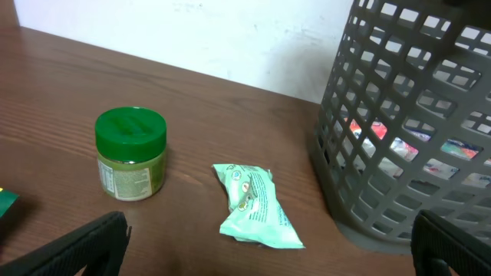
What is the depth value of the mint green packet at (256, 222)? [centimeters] 24.0 centimeters or so.
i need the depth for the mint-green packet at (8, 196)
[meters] 0.197 meters or so.
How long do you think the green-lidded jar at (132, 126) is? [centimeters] Around 9.9 centimeters, longest side.
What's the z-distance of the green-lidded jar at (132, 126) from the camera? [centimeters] Estimated at 24.4 centimeters.
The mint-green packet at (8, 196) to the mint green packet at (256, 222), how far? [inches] The distance is about 8.2 inches.
